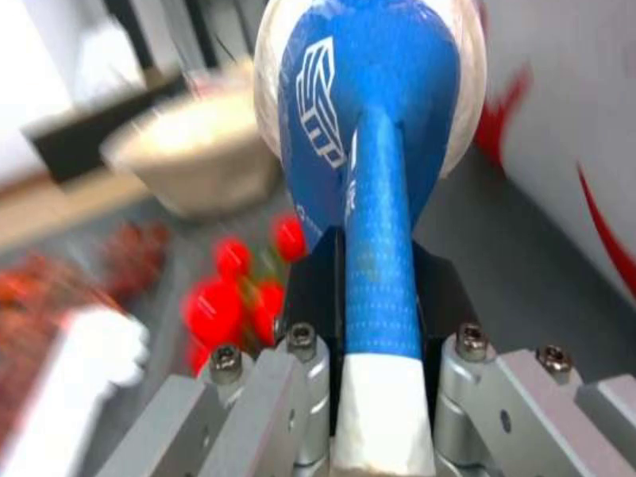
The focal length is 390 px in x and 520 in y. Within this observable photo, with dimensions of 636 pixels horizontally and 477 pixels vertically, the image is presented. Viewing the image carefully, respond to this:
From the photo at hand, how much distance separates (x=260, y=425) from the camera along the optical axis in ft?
0.225

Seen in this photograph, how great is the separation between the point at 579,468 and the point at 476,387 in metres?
0.027

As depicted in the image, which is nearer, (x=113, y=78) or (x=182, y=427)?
(x=182, y=427)

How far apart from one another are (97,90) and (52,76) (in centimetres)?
11.4

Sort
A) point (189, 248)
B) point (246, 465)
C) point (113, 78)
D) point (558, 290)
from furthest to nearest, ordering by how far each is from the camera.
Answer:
point (113, 78) → point (189, 248) → point (558, 290) → point (246, 465)

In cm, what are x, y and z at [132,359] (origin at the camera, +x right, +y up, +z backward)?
(-12.0, -5.9, -25.5)

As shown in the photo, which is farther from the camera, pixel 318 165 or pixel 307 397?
pixel 318 165

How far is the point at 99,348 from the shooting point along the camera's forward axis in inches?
10.24

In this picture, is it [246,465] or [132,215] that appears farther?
[132,215]

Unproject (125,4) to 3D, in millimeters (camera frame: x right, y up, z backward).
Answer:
(-373, 341, -758)

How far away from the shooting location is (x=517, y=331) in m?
0.202

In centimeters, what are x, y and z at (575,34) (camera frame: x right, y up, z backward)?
(11.4, 6.8, -16.5)

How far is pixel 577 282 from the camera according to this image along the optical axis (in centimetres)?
20.9

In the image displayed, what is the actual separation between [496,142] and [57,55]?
73.3 cm

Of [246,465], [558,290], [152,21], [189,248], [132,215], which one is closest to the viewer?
[246,465]

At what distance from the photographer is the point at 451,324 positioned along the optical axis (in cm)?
9.7

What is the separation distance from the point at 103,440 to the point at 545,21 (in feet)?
0.950

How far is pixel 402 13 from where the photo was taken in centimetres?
12.5

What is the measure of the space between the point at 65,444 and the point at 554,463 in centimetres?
24.2

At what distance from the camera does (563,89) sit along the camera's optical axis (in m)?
0.182

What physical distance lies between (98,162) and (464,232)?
22.88 inches

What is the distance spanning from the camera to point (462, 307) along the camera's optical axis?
102 millimetres

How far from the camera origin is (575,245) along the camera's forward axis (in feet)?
0.728
